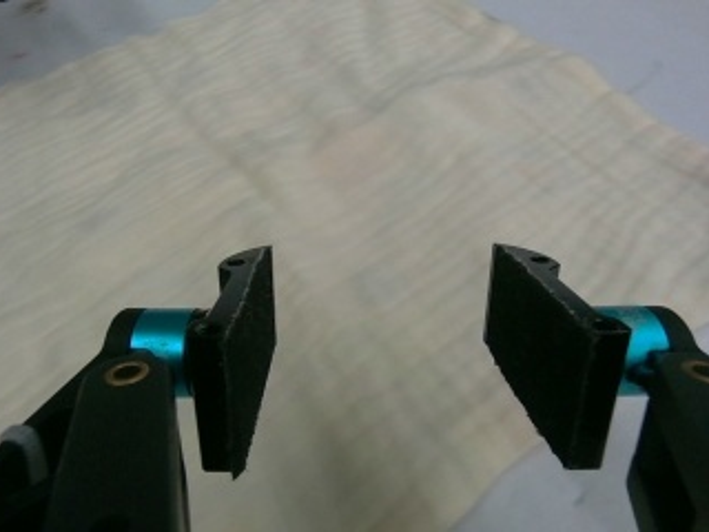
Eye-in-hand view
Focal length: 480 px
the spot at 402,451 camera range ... 14.1 cm
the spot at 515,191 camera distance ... 19.0 cm
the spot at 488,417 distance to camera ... 14.5 cm
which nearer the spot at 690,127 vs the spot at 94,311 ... The spot at 94,311
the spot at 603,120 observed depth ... 20.8 cm
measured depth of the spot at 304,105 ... 22.7 cm
